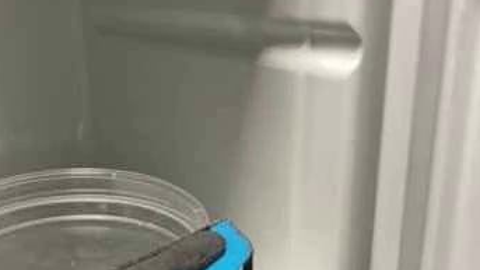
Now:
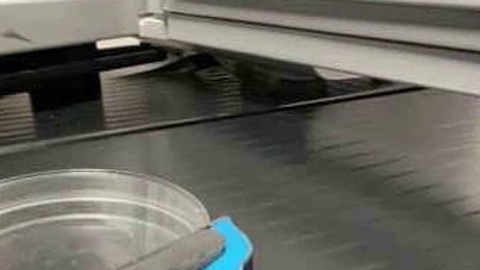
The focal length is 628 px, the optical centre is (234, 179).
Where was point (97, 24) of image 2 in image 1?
out of view
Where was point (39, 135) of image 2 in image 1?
out of view
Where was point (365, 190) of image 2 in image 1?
out of view
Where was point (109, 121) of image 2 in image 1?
out of view
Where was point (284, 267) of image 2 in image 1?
out of view
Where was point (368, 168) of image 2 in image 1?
out of view
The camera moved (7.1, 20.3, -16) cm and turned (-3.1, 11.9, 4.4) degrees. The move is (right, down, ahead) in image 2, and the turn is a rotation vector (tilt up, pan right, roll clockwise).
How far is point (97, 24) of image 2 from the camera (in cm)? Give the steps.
In image 1: out of view, so can't triangulate
Depth by eye ≈ 46.6 cm
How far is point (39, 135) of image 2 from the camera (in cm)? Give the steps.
In image 1: out of view, so can't triangulate
Depth by eye ≈ 37.7 cm
